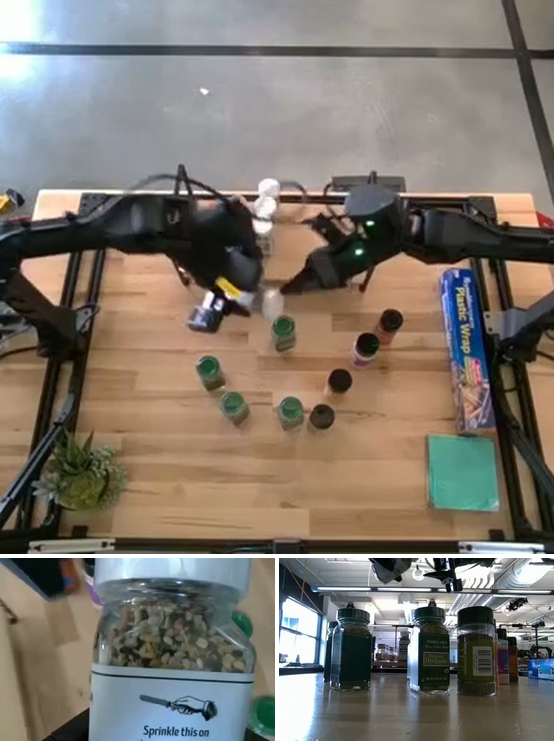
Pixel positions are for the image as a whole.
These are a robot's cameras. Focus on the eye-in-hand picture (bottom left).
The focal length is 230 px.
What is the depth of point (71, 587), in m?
0.415
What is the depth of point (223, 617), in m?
0.062
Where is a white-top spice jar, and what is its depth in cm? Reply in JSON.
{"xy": [172, 674], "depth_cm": 5.6}
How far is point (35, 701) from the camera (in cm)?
36.4
